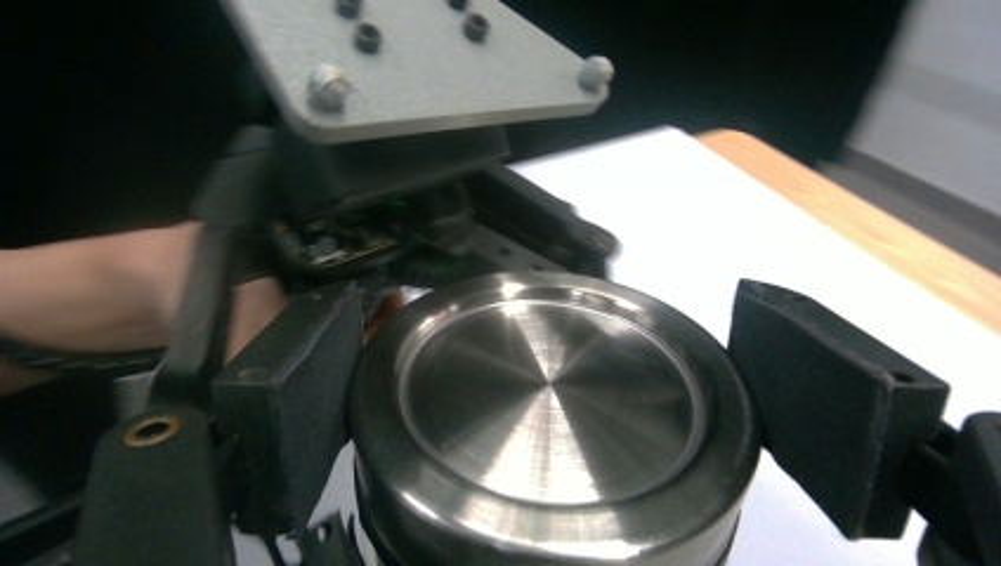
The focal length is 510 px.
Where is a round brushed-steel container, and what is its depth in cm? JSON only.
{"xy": [553, 430], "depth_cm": 7.9}
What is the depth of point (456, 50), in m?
0.088
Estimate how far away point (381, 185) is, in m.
0.100
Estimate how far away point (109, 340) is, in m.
0.209
